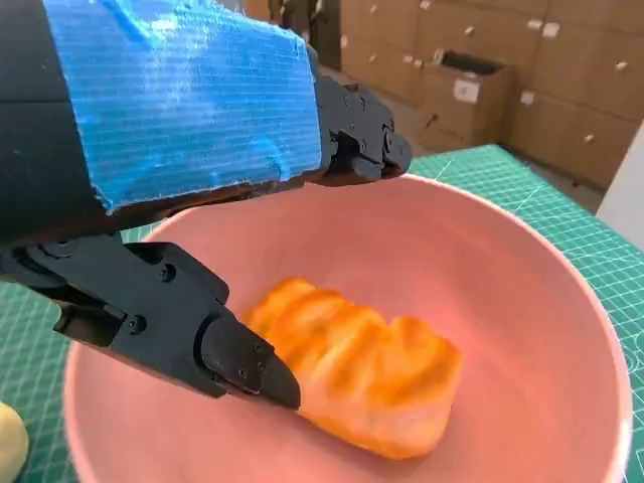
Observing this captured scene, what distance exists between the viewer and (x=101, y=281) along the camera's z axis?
0.07 m

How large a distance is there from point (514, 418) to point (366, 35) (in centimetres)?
225.0

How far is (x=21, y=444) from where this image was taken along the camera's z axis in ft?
0.65

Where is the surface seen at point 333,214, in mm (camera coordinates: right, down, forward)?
(7, -16, 224)

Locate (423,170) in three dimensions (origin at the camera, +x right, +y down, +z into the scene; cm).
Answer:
(10.4, -7.4, 39.9)

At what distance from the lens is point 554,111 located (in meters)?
1.40

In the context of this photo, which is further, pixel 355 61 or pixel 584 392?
pixel 355 61

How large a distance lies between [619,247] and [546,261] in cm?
18.5

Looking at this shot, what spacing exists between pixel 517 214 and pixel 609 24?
1.27m

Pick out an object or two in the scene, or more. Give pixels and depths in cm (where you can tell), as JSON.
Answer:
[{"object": "bowl", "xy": [532, 301], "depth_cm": 17.7}, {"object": "bread", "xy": [367, 371]}]

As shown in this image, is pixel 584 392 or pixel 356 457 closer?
pixel 584 392

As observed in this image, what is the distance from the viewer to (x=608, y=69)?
121.9cm

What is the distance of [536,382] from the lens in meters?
0.16

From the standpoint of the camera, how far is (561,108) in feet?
4.51

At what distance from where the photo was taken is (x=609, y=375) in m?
0.13

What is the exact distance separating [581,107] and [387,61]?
98.9 cm

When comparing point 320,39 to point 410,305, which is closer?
point 410,305

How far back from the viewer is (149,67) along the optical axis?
2.24 inches
